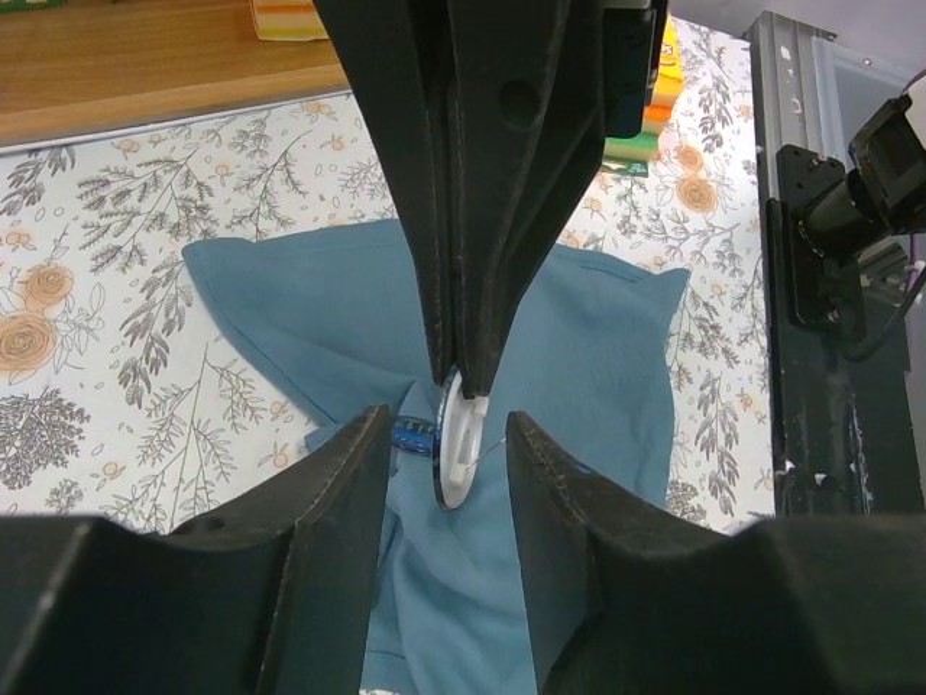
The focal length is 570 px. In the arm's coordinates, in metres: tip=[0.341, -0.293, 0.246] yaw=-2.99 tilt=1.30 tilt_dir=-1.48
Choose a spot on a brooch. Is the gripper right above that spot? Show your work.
Brooch: at (463, 435)
Spot straight below the gripper: (446, 421)
Offset right in the picture ≈ 0.006 m
Offset up in the picture ≈ -0.002 m
Picture right, in the arm's axes = (cos(yaw), sin(yaw)) = (cos(-2.99), sin(-2.99)) = (-0.989, -0.151)
Picture up, in the arm's axes = (-sin(yaw), cos(yaw)) = (0.151, -0.989)
Move = offset right · picture right + offset up · picture up = 0.006 · (-0.989, -0.151) + (-0.002) · (0.151, -0.989) = (-0.006, 0.001) m
Goal = tip + move = (0.341, -0.293) + (-0.006, 0.001) = (0.335, -0.292) m
Length of the move = √((-0.006)² + 0.001²) = 0.006 m
Lined up (within 0.02 m)? 0.006 < 0.02, so yes
